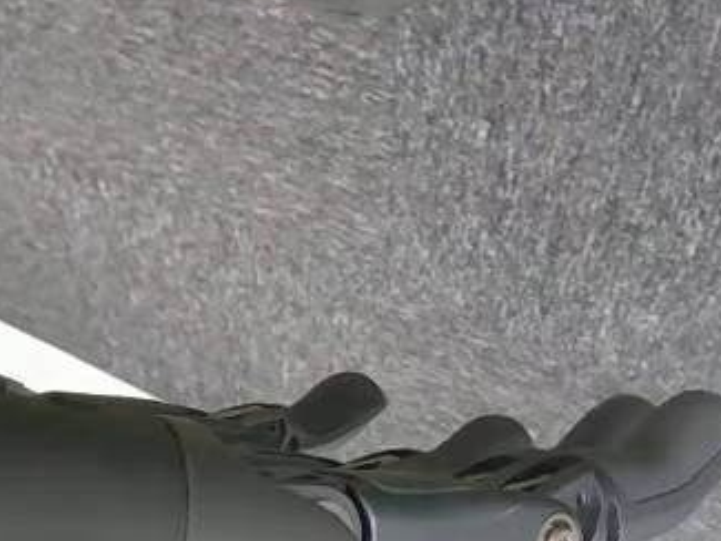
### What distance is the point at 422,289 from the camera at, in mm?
Measured from the camera, the point at 422,289 is 1094 mm away.

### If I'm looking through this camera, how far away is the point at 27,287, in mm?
From the viewpoint of this photo, the point at 27,287 is 1526 mm away.

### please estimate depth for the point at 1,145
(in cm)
Along the camera's viewing axis, the point at 1,145 is 129.2 cm out.

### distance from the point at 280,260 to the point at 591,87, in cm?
Measured point to point, the point at 280,260 and the point at 591,87 are 49.4 cm apart.

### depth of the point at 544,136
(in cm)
The distance from the camera to the point at 544,136 is 86.4 cm.

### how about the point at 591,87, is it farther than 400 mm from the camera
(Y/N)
Y

